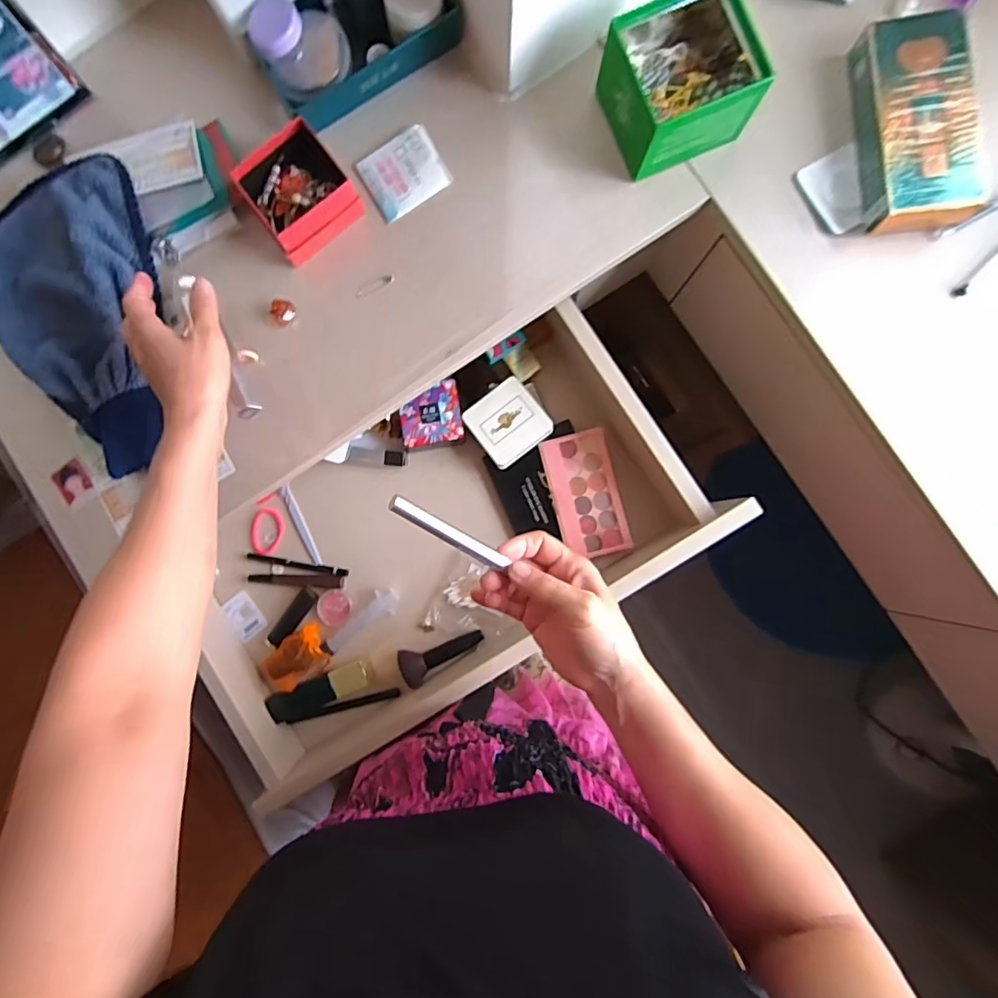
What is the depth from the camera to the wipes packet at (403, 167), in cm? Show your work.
Edge pixels: (370, 195), (437, 151)
Physical size across the line of sight ~ 7.9 cm
Size in the image = sqrt((437 - 370)**2 + (195 - 151)**2) = 80 px
Focal length ~ 540 px
Distance = focal length * physical size / size in the image = 540 * 7.9 / 80 = 53.3 cm
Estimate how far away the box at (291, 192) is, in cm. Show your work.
Edge pixels: (262, 144), (335, 238)
Physical size across the line of sight ~ 11.4 cm
Size in the image = sqrt((335 - 262)**2 + (238 - 144)**2) = 119 px
Distance = focal length * physical size / size in the image = 540 * 11.4 / 119 = 51.7 cm
